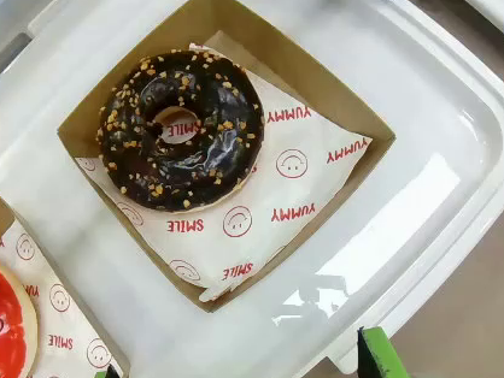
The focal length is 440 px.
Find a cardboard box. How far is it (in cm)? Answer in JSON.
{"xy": [214, 21], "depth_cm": 24.4}
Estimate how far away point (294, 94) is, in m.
0.240
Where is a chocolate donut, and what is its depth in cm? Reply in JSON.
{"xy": [187, 175], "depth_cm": 22.2}
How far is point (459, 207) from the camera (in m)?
0.211
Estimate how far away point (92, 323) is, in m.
0.249
